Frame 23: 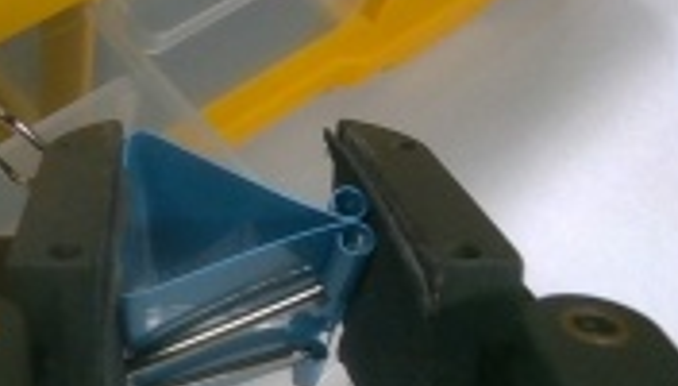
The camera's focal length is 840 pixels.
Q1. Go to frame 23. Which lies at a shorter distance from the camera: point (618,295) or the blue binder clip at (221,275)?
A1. blue binder clip at (221,275)

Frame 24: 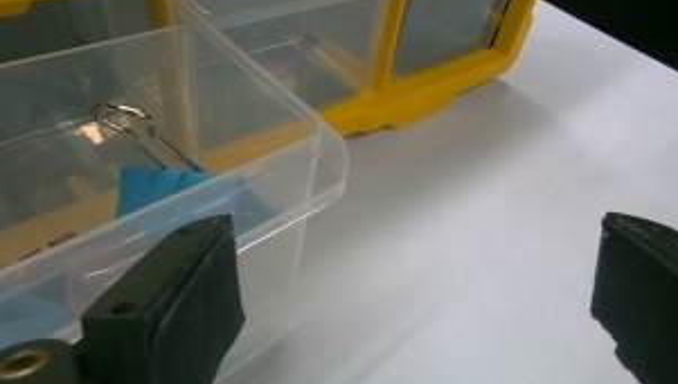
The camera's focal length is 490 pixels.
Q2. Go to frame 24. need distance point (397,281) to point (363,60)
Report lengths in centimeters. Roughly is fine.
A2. 12

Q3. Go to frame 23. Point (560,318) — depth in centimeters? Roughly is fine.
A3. 8

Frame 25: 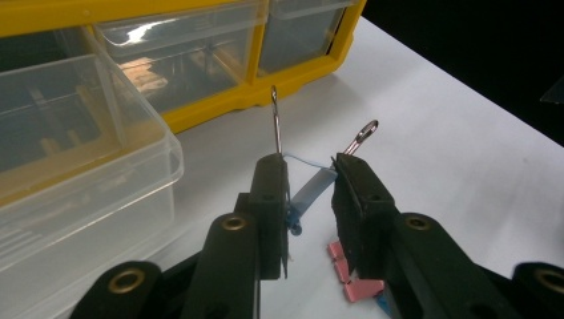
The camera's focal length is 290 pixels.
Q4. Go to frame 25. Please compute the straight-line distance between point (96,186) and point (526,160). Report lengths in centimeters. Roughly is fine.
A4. 43

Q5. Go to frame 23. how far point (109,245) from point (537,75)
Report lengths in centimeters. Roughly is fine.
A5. 27

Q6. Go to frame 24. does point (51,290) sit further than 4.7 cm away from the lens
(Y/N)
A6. Y

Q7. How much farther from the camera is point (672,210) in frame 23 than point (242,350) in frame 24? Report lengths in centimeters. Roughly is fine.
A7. 13

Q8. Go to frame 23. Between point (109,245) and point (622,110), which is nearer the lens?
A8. point (109,245)

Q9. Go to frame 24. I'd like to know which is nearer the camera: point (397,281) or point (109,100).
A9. point (109,100)

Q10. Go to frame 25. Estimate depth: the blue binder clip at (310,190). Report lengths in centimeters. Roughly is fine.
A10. 10

